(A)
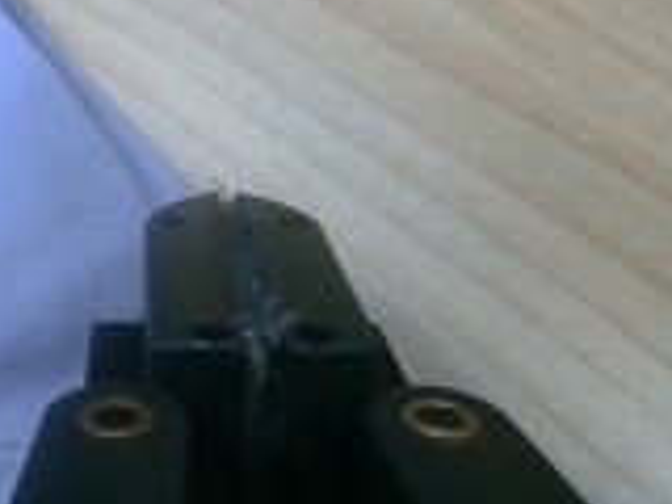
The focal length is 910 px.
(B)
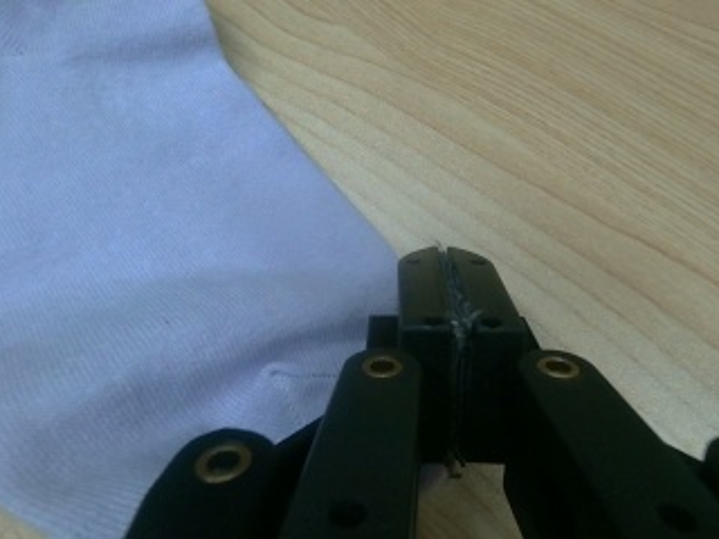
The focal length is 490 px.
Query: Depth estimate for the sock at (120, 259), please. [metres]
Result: Approx. 0.104 metres.
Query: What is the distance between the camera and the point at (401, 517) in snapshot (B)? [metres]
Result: Approx. 0.048 metres.
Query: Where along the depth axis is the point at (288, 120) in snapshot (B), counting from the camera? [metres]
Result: Approx. 0.140 metres.
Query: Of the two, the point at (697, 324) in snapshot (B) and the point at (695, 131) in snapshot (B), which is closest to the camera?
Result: The point at (697, 324) in snapshot (B).
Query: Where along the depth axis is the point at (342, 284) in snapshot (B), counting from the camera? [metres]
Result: Approx. 0.099 metres.
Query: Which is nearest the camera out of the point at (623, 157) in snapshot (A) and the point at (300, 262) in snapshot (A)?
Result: The point at (300, 262) in snapshot (A).
